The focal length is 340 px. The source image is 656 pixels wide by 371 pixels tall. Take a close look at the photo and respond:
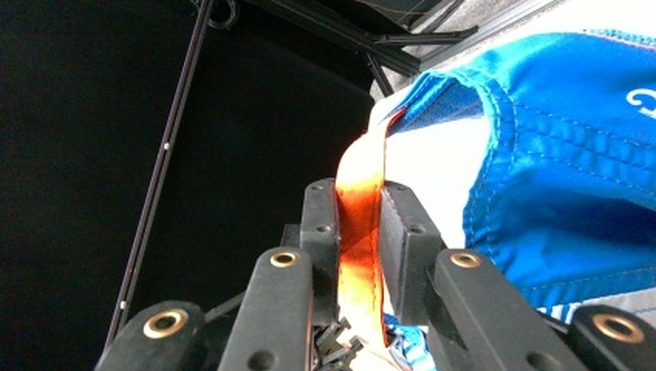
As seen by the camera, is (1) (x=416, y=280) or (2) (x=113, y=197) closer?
(1) (x=416, y=280)

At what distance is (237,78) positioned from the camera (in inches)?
52.10

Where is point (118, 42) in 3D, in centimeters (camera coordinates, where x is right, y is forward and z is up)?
(-69.9, 111.5, 47.8)

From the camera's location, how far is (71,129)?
1028 millimetres

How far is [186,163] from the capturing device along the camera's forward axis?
1189 mm

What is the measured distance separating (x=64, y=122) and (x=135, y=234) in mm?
400

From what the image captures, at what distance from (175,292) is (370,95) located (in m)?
1.231

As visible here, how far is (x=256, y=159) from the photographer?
132.9cm

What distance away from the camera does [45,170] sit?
98.7 cm

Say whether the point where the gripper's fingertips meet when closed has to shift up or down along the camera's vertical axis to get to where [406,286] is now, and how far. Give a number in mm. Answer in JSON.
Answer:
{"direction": "down", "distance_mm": 18}

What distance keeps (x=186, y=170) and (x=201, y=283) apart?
15.83 inches

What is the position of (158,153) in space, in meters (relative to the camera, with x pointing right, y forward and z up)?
(-0.573, 1.138, 0.107)

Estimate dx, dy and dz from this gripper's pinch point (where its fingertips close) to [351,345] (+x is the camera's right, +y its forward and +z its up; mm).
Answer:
(29, 399, -238)

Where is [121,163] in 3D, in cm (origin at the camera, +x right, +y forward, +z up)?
(-66.8, 108.5, 7.2)

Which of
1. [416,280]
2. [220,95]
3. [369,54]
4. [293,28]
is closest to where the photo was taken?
[416,280]

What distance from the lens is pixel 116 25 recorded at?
1120 millimetres

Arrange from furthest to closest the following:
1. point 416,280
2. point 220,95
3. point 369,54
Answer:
point 369,54 > point 220,95 > point 416,280

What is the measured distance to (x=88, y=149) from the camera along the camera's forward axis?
1.044 meters

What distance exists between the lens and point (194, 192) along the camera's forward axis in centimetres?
119.2

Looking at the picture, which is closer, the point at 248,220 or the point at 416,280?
the point at 416,280

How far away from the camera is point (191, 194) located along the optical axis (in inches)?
46.77

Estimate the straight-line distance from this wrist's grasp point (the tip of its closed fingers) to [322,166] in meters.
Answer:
1.380

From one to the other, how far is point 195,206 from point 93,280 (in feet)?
1.218

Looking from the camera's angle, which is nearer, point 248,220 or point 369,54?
point 248,220

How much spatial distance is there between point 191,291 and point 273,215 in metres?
0.400

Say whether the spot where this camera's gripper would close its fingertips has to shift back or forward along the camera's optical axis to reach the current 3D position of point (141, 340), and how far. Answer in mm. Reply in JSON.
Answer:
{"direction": "back", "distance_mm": 60}

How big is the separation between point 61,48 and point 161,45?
0.952ft
